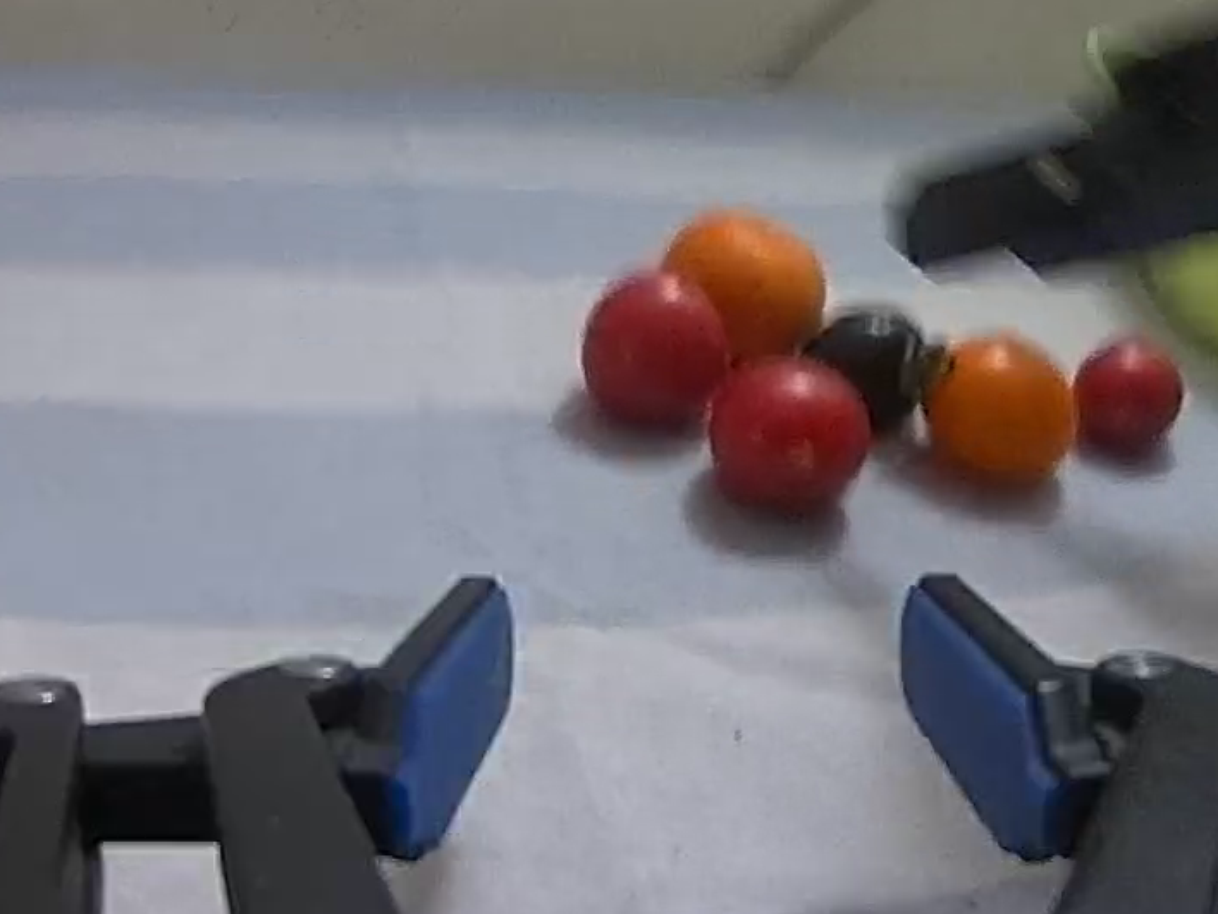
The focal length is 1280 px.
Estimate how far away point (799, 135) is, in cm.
45.2
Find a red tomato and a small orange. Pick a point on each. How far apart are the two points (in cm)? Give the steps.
Red tomato: at (785, 427), depth ~ 22.5 cm
Small orange: at (747, 264), depth ~ 27.0 cm
Offset in the image plane ~ 3.1 cm
Depth offset = 27.0 - 22.5 = 4.5 cm
Straight-line distance = sqrt(offset in the image plane**2 + depth offset**2) = sqrt(3.1**2 + 4.5**2) = 5.5 cm
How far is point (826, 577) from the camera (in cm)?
22.2
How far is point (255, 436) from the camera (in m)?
0.231
